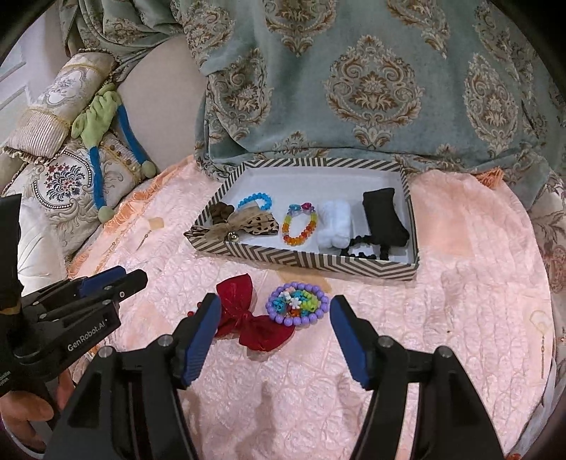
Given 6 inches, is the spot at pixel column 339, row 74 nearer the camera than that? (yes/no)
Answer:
No.
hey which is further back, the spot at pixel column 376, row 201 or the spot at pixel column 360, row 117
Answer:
spot at pixel column 360, row 117
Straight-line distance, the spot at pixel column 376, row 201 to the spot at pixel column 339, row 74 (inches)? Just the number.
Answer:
12
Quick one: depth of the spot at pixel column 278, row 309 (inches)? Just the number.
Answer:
9
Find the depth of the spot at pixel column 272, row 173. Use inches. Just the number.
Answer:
17
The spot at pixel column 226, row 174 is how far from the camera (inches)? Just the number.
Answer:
20
